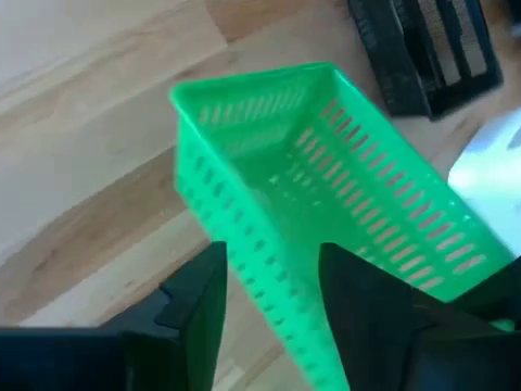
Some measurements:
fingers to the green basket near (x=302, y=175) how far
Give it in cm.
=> ~15.0 cm
